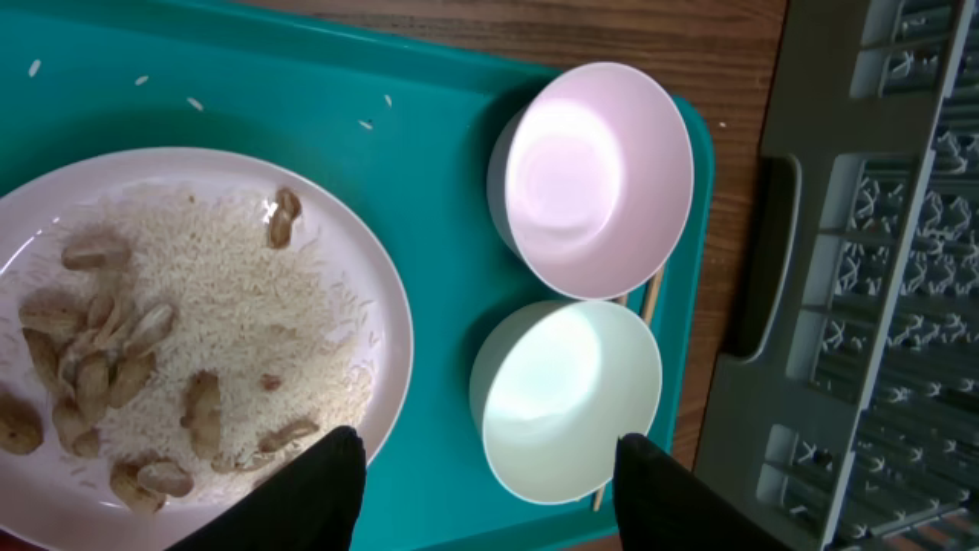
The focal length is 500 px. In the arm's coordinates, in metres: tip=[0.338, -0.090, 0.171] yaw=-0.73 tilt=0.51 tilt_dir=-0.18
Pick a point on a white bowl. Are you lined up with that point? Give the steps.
White bowl: at (566, 383)
Where the gripper would land: (340, 281)
Gap right in the image ≈ 0.141 m
Gap up in the image ≈ -0.079 m
Image right, in the arm's axes = (cos(yaw), sin(yaw)) = (cos(-0.73), sin(-0.73)) = (0.745, -0.667)
Image up, in the arm's axes = (-sin(yaw), cos(yaw)) = (0.667, 0.745)
Move = gap right × image right + gap up × image up = 0.141 × (0.745, -0.667) + (-0.079) × (0.667, 0.745) = (0.052, -0.153) m
Goal = tip + move = (0.338, -0.090) + (0.052, -0.153) = (0.390, -0.243) m
Distance to move = √(0.052² + (-0.153)²) = 0.162 m
Lined up (within 0.02 m)? 0.162 ≥ 0.02, so no
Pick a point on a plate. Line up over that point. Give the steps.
Plate: at (63, 513)
Where the gripper would land: (340, 281)
Gap right in the image ≈ -0.119 m
Gap up in the image ≈ -0.089 m
Image right, in the arm's axes = (cos(yaw), sin(yaw)) = (cos(-0.73), sin(-0.73)) = (0.745, -0.667)
Image up, in the arm's axes = (-sin(yaw), cos(yaw)) = (0.667, 0.745)
Move = gap right × image right + gap up × image up = -0.119 × (0.745, -0.667) + (-0.089) × (0.667, 0.745) = (-0.148, 0.013) m
Goal = tip + move = (0.338, -0.090) + (-0.148, 0.013) = (0.190, -0.077) m
Distance to move = √((-0.148)² + 0.013²) = 0.149 m
Lined up to begin with (within 0.02 m)? 0.149 ≥ 0.02, so no
